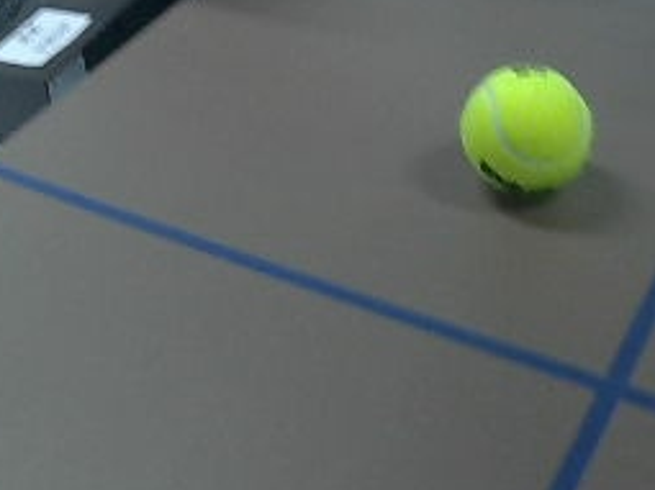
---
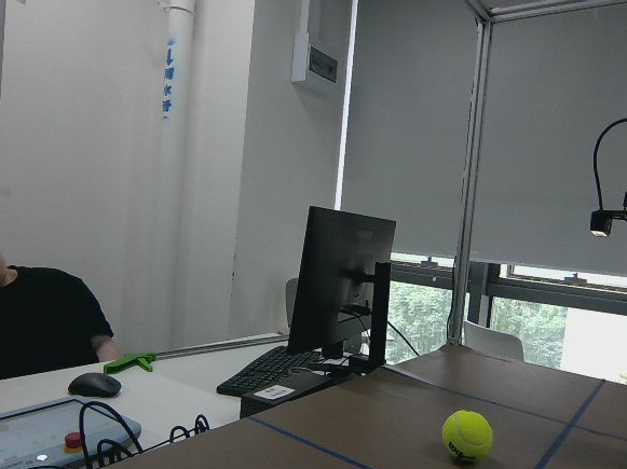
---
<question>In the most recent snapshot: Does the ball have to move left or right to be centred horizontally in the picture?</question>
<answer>Left</answer>
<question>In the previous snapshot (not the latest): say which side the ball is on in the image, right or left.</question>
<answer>Right</answer>
